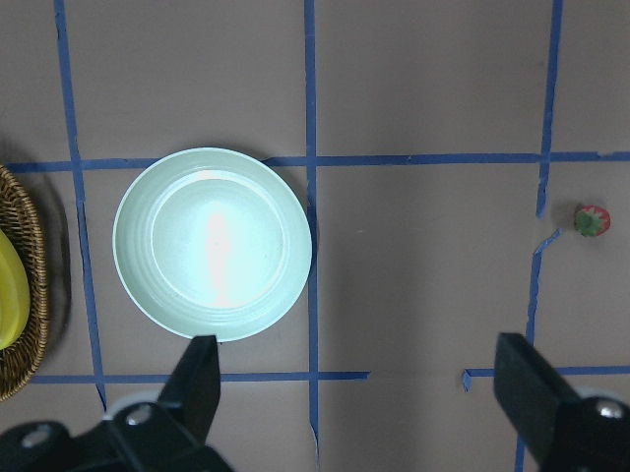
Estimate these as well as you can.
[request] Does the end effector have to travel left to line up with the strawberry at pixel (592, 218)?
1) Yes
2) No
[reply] 2
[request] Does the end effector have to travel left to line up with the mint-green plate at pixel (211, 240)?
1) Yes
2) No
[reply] 1
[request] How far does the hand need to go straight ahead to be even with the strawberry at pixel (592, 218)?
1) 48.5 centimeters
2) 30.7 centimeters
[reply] 2
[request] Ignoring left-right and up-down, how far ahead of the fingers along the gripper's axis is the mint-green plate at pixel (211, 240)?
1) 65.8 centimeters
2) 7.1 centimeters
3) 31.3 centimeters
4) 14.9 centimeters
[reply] 3
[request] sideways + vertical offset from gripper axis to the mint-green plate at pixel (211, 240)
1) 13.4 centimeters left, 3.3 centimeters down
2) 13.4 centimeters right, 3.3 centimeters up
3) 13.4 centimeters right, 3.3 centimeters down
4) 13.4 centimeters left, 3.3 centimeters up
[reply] 1
